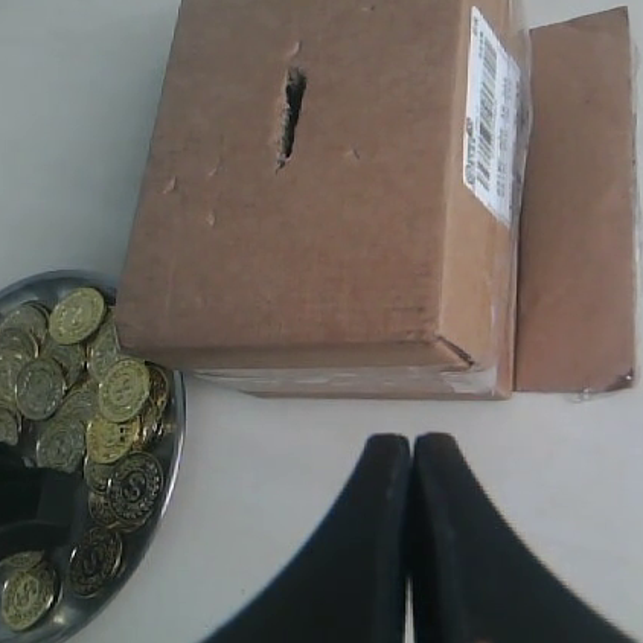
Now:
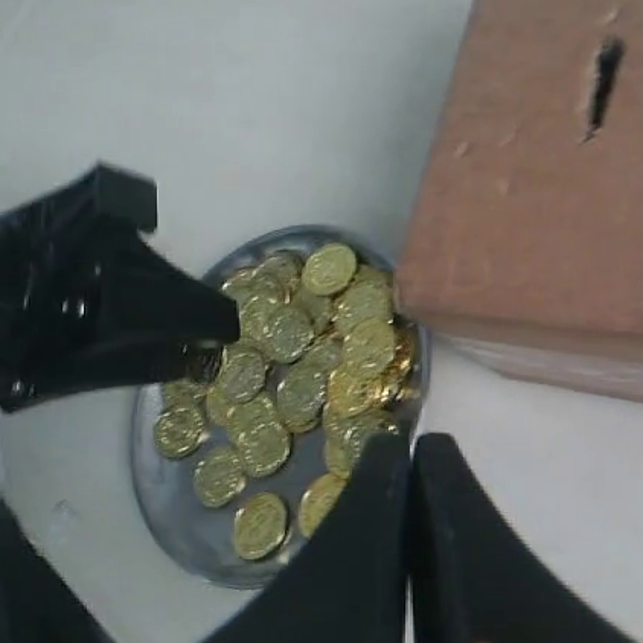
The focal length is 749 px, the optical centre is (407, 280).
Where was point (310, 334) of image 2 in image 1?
[63, 385]
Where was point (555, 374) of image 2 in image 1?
[295, 387]
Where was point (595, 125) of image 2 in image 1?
[286, 154]
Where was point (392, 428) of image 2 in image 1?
[152, 467]
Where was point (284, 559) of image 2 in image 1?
[60, 619]
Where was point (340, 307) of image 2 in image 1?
[92, 352]
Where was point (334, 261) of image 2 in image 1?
[81, 306]
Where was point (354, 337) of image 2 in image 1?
[108, 381]
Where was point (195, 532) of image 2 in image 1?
out of view
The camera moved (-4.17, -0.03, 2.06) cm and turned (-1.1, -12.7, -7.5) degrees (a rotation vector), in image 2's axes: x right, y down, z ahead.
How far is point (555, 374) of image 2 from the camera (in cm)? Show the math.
In image 1: (295, 387)
Lens distortion: small
Without the rotation = (295, 387) rotated by (1.1, 12.7, 7.5) degrees = (450, 367)
Parallax in x = 450 - 555 = -105 px
Pixels from centre = 450 - 407 = 43 px
Depth = (focal length * move right - pixels from centre * move ahead) / parallax = (749 * (-4.17) - 43 * 2.06) / (-105) = (-3123.33 - 88.58) / (-105) = -3211.91 / (-105) = 30.6 cm
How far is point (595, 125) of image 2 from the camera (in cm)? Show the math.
In image 1: (286, 154)
Lens distortion: small
Without the rotation = (286, 154) rotated by (1.1, 12.7, 7.5) degrees = (471, 136)
Parallax in x = 471 - 595 = -124 px
Pixels from centre = 471 - 407 = 64 px
Depth = (focal length * move right - pixels from centre * move ahead) / parallax = (749 * (-4.17) - 64 * 2.06) / (-124) = (-3123.33 - 131.84) / (-124) = -3255.17 / (-124) = 26.3 cm
